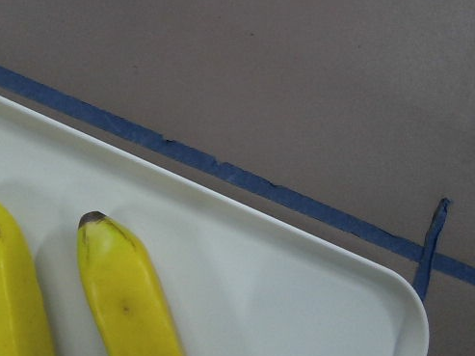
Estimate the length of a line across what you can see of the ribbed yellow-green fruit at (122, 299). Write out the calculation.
Physical size ≈ 3.1 cm
Edge pixels: (91, 311), (160, 286)
Size in pixels = √((160 − 91)² + (311 − 286)²) = 73 px
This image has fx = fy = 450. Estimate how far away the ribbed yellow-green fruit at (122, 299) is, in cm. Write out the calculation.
Distance from the camera = focal length × physical size ÷ size in pixels = 450 × 3.1 ÷ 73 = 19.1 cm
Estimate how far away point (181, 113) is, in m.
0.243
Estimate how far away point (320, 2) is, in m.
0.273
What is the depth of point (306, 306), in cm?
23.6
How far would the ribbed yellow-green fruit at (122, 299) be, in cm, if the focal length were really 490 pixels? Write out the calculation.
Distance from the camera = focal length × physical size ÷ size in pixels = 490 × 3.1 ÷ 73 = 20.8 cm
